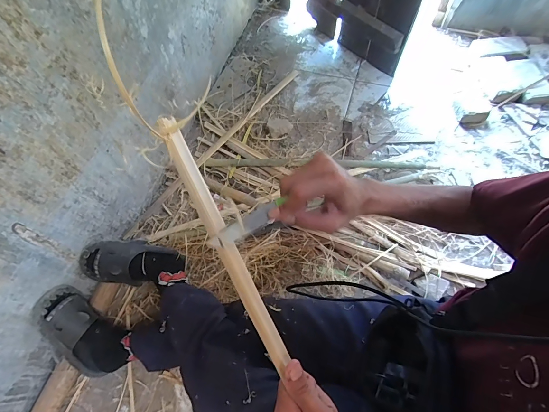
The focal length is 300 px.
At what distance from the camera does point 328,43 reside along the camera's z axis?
5.050 ft

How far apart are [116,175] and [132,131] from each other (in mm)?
150

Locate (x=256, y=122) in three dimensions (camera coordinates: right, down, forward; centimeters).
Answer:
(-7.5, -35.0, 126.9)

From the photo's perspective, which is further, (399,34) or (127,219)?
(399,34)

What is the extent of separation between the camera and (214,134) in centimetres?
127.2

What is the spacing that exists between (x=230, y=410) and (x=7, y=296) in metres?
0.592

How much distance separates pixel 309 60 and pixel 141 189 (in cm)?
100.4

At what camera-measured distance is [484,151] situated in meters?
1.211

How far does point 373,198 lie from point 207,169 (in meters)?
0.866

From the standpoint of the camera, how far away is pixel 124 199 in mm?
1003

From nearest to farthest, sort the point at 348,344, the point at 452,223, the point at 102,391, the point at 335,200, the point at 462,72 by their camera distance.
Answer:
the point at 335,200, the point at 452,223, the point at 348,344, the point at 102,391, the point at 462,72

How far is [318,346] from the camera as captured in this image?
23.69 inches

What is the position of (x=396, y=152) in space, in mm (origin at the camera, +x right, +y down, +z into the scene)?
(487, -215, 1210)

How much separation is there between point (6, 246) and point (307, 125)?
3.422ft

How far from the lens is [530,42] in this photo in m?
1.431

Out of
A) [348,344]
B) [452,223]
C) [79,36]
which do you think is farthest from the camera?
[79,36]

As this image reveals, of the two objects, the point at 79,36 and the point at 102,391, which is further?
the point at 102,391

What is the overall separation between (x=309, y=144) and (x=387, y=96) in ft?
1.436

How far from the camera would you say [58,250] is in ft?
2.618

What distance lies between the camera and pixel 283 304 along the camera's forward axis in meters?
0.661

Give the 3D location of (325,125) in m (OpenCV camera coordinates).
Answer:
(0.214, -0.338, 1.275)

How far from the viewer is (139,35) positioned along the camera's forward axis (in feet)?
2.945

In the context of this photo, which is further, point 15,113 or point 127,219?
point 127,219
